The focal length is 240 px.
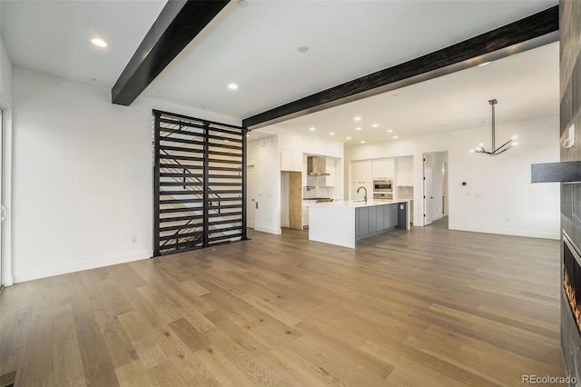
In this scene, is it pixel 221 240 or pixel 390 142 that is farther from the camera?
pixel 390 142

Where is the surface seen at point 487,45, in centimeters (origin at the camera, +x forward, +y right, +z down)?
(272, 220, -164)

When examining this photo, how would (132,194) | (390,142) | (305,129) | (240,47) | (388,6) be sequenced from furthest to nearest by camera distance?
(390,142) → (305,129) → (132,194) → (240,47) → (388,6)

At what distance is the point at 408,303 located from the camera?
272 centimetres

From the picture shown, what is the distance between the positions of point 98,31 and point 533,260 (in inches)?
285

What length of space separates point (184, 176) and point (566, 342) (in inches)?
216

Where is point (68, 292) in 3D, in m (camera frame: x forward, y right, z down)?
(3.13, -2.85, 1.26)

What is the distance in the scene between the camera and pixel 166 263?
4273mm

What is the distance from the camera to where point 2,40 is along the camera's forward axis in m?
2.82

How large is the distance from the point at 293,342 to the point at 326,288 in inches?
46.6

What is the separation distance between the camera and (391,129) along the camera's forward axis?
23.7 ft

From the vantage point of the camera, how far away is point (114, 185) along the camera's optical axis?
434 centimetres

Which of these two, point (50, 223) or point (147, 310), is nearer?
point (147, 310)

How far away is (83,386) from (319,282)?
2471 millimetres

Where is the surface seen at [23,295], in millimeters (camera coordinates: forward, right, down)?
(3021, -3313, 1265)

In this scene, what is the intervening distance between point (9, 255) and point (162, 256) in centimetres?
197

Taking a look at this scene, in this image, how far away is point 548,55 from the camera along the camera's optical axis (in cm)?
317

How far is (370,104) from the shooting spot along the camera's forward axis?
16.6 ft

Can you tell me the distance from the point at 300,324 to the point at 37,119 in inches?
185

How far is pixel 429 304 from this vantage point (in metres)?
2.70

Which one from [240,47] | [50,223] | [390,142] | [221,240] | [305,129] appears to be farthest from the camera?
[390,142]

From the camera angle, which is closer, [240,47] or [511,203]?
[240,47]

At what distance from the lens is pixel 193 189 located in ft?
17.9
